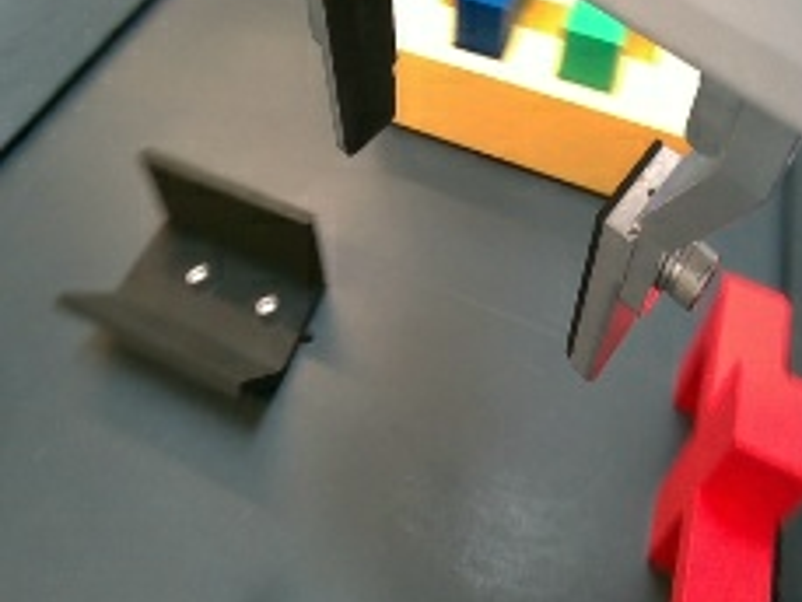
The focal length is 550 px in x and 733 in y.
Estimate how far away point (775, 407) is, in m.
0.200
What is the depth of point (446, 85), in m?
0.374
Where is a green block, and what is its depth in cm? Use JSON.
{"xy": [593, 47], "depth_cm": 33.4}
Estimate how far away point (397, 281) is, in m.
0.352
